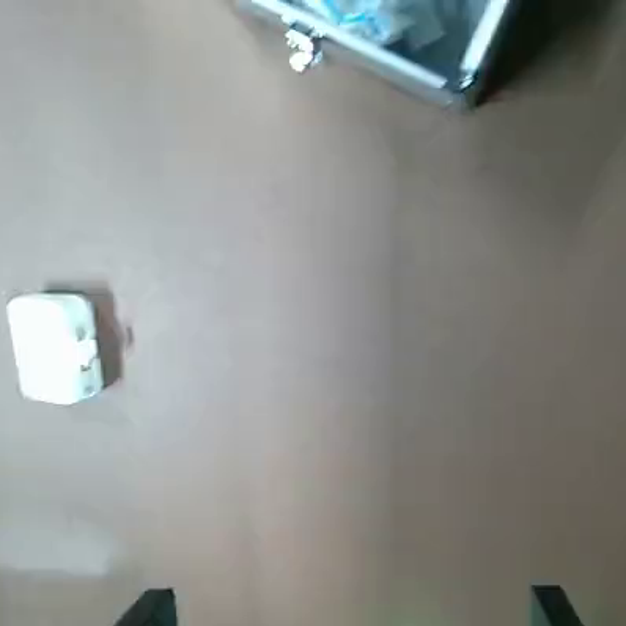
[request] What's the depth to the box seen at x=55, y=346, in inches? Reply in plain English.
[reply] The range from the camera to the box seen at x=55, y=346 is 23.9 inches.
